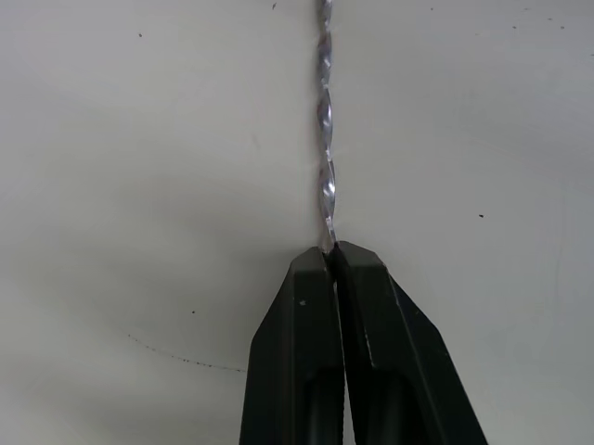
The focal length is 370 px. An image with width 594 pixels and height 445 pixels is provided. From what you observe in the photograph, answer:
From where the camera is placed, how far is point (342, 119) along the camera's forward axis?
98mm

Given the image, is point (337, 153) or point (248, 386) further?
point (337, 153)

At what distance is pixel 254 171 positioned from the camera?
0.321ft

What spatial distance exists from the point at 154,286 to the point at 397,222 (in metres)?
0.065

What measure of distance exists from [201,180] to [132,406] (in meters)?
0.060

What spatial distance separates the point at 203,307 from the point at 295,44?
75 millimetres

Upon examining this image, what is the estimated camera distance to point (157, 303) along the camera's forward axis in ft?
0.311

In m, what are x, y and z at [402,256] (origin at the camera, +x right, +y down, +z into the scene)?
(0.026, 0.008, 0.092)

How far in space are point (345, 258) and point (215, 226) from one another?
3.5 cm

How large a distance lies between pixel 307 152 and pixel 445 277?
0.157 ft

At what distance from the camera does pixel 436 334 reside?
0.219 ft

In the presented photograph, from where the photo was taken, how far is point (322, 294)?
0.072 meters

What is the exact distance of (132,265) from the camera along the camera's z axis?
0.096 metres

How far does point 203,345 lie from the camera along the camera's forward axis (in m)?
0.092

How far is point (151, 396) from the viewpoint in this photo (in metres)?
0.092

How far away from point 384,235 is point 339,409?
0.044 meters

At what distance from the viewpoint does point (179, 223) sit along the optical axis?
0.097 m

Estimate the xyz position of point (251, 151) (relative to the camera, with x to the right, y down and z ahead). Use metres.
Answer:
(-0.012, -0.019, 0.099)

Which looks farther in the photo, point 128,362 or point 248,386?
point 128,362

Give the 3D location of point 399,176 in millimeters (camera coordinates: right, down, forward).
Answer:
(27, -12, 96)

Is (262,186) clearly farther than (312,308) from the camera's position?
Yes
